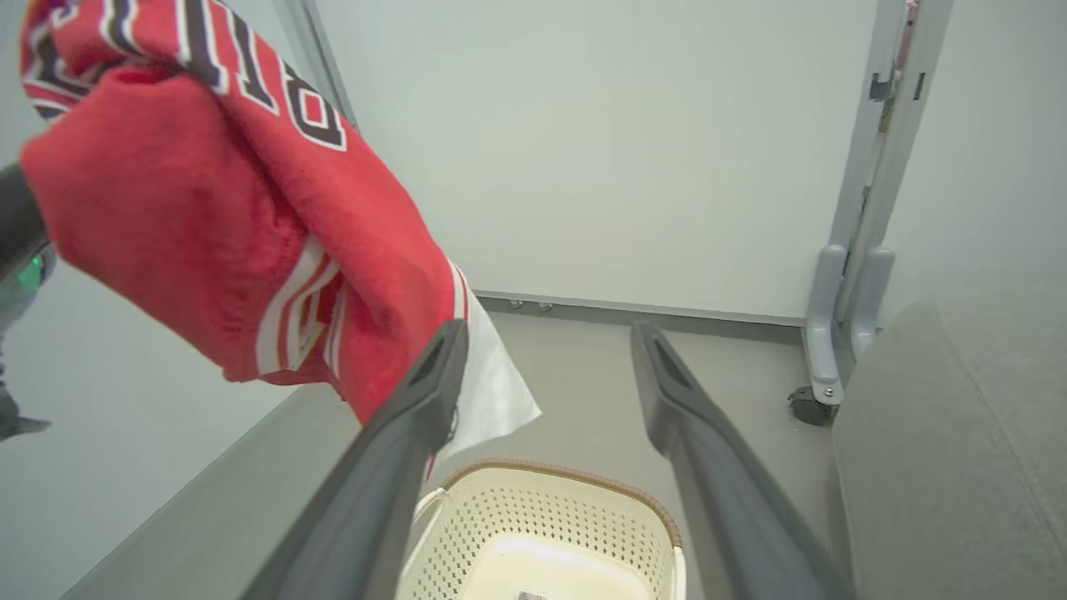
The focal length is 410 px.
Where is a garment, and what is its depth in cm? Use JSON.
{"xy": [223, 202], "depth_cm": 11.7}
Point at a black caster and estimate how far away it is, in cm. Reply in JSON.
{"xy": [809, 409], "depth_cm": 68.8}
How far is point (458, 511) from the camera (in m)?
0.55
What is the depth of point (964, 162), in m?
0.56
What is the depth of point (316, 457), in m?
0.81
